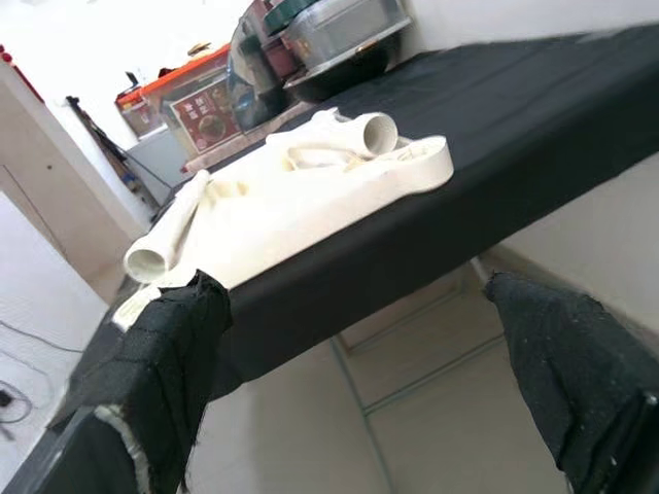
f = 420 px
Relative to the camera, the spot at pixel (x=277, y=126) sits at a depth of 152.6 cm.
The z-distance from the camera to the spot at pixel (x=466, y=39) is 96.6 cm.
Judging by eye, the spot at pixel (x=369, y=20) is 112.5 cm from the camera.
The depth at the spot at pixel (x=173, y=129) is 151.9 cm.
The picture puts the spot at pixel (x=597, y=36) at a depth of 61.2 cm.
distance from the spot at pixel (x=173, y=129) to the spot at pixel (x=466, y=39) is roughly 104.7 cm
